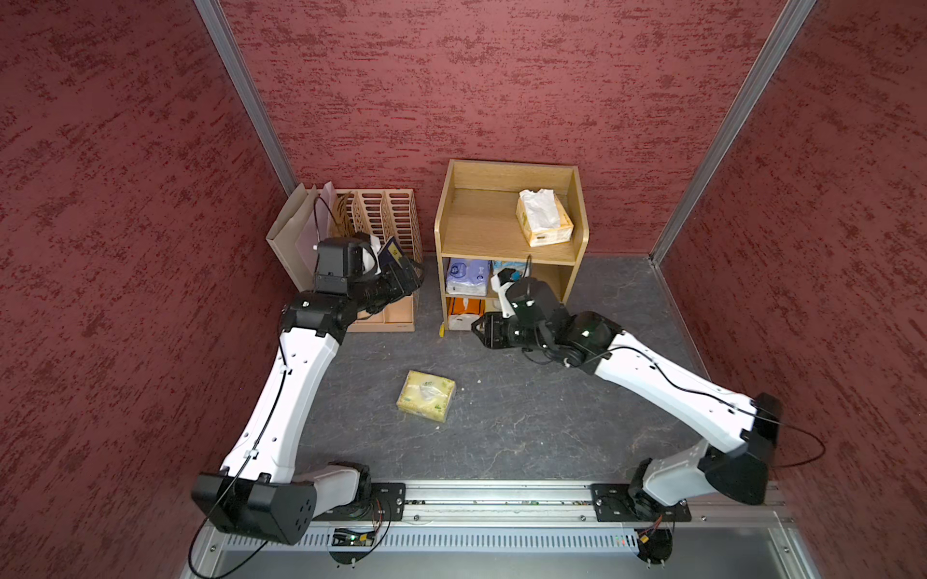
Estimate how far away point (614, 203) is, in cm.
109.6
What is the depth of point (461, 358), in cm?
98.0
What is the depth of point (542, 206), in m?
0.81
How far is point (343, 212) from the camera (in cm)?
101.3
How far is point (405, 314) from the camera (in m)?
1.03
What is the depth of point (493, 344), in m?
0.62
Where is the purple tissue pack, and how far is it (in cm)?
(464, 276), 86.9 cm
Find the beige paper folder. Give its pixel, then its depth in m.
(297, 214), 0.899 m
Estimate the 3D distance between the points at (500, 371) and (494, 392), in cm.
6.3
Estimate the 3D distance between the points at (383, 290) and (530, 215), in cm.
36.6
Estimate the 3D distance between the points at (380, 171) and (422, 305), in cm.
41.8
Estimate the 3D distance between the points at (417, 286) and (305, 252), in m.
0.39
